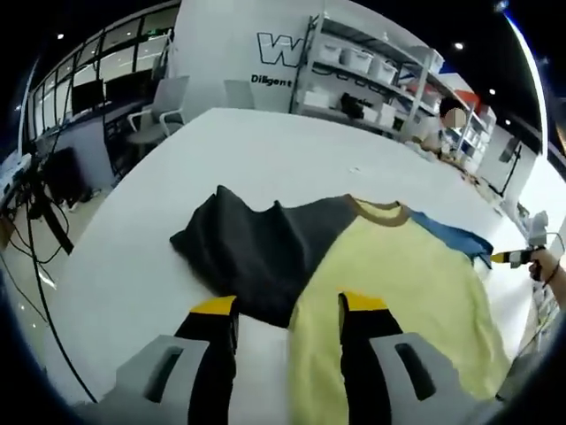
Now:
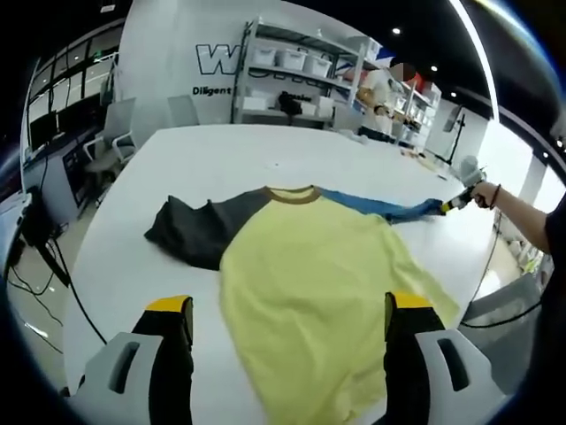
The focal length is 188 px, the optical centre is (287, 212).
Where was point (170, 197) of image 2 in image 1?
[220, 187]
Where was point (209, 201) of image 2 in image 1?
[276, 203]
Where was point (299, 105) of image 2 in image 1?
[361, 109]
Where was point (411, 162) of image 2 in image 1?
[471, 189]
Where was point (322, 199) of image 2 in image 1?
[411, 223]
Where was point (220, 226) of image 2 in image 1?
[293, 242]
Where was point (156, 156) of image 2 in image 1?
[207, 133]
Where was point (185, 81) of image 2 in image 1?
[244, 67]
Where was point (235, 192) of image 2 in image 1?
[310, 195]
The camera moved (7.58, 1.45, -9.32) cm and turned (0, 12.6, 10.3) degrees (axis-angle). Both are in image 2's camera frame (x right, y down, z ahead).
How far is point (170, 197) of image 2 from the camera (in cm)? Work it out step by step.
Same point in image 1: (220, 187)
Lens distortion: too large to triangulate
Depth by eye ~ 26.9 cm
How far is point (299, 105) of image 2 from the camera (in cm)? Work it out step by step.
Same point in image 1: (361, 109)
Lens distortion: too large to triangulate
Depth by eye ~ 210.7 cm
